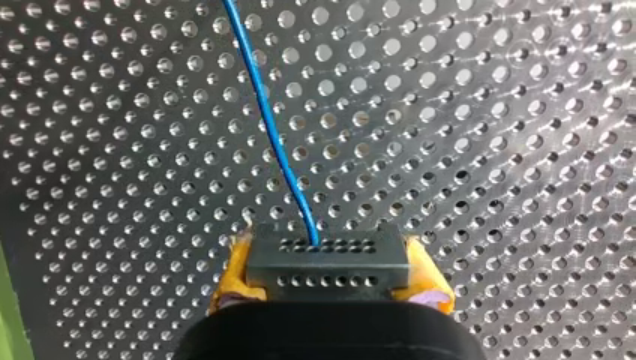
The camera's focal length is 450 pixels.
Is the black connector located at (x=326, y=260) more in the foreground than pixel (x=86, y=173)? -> yes
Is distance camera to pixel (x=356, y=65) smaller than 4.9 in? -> no
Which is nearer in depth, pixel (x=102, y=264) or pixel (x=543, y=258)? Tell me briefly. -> Pixel (x=543, y=258) sits closer.
